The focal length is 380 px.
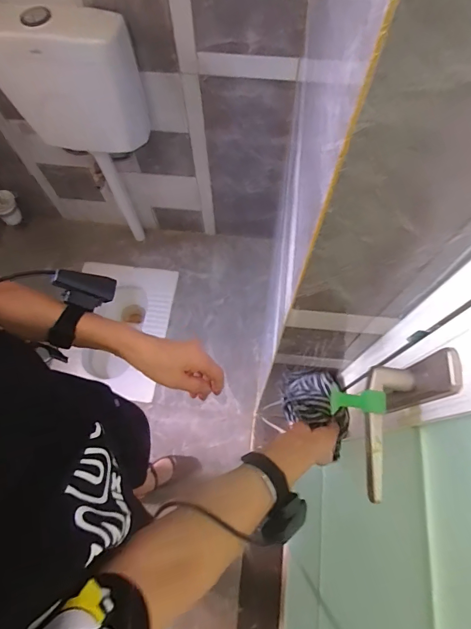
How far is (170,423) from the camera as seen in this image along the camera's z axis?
4.623 ft

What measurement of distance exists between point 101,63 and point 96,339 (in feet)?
2.470

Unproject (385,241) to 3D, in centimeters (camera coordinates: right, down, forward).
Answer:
(11.4, -5.6, 28.6)

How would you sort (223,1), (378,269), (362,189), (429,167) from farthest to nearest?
(223,1), (378,269), (362,189), (429,167)

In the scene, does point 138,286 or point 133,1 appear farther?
point 138,286

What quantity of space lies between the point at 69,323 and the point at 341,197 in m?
0.334

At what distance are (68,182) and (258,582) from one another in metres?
1.568

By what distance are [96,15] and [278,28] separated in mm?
413

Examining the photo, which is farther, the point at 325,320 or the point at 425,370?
the point at 325,320

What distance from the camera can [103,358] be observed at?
147.7 centimetres

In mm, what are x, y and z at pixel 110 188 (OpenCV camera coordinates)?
(-498, -502, 1463)

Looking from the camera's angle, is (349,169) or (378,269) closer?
(349,169)

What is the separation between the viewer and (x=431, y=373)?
0.330 m

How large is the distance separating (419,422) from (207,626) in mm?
1225

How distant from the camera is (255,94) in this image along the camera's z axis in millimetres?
958

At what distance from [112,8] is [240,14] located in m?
0.288

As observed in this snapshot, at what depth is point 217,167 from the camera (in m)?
1.229

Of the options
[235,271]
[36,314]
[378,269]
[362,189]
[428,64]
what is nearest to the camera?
[428,64]

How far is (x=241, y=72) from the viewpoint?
2.957 ft

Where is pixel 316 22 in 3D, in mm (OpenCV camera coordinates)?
(175, -632, 776)

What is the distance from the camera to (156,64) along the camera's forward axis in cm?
88.9

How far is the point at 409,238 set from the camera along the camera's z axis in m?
0.278

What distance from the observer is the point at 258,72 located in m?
0.899
